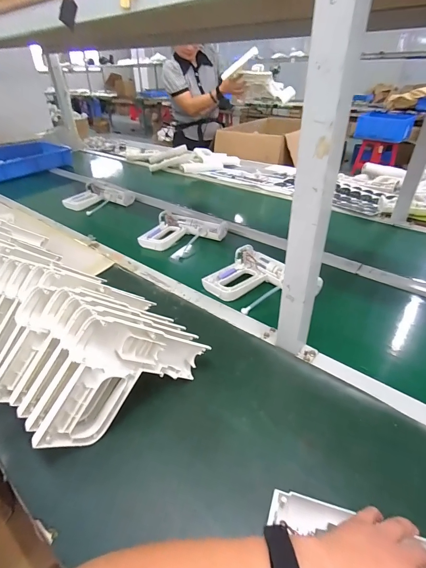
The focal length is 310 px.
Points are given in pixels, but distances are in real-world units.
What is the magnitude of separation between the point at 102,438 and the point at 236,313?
333mm

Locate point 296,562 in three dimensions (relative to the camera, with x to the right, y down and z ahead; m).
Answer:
(0.067, 0.223, 0.246)

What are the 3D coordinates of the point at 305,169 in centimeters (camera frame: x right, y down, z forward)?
(11.3, -14.0, 37.5)

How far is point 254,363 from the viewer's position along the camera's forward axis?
533 mm

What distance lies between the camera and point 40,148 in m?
1.813

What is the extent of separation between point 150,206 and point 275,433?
101.3 centimetres

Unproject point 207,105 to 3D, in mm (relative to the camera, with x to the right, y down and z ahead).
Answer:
(-34, -1068, 1840)

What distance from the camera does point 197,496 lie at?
15.62 inches

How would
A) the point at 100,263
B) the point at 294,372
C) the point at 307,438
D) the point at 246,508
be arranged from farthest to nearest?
the point at 100,263 → the point at 294,372 → the point at 307,438 → the point at 246,508

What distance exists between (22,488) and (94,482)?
86mm

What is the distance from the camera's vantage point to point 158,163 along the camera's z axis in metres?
1.578

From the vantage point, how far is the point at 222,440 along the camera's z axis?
0.432 m

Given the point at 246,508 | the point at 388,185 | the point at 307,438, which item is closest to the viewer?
the point at 246,508

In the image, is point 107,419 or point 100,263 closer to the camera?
point 107,419

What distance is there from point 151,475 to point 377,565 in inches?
10.77

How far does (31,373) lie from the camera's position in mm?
433

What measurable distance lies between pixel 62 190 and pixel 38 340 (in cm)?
128.5

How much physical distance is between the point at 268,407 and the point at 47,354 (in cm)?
32.8

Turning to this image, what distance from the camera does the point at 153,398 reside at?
477 mm

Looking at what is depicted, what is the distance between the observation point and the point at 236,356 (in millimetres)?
543

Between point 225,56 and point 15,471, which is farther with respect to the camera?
point 225,56

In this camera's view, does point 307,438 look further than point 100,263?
No

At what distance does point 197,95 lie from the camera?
1849 millimetres
